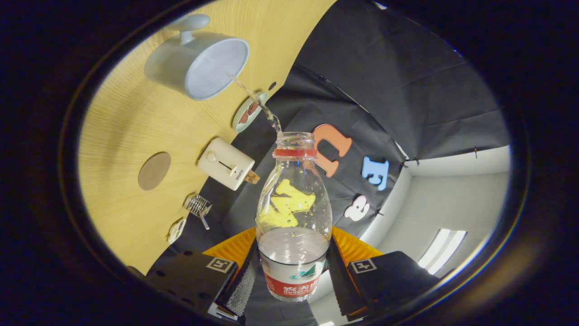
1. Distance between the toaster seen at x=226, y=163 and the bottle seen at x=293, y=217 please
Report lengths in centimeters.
I get 36.1 centimeters.
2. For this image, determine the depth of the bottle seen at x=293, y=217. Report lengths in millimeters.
I'd say 94 millimeters.
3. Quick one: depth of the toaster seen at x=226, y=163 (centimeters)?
Maybe 39.5 centimeters.
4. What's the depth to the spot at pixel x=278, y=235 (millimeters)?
I'd say 94 millimeters.
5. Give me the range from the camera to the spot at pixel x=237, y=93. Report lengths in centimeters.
Looks like 33.1 centimeters.
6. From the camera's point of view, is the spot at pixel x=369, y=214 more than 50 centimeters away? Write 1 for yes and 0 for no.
1
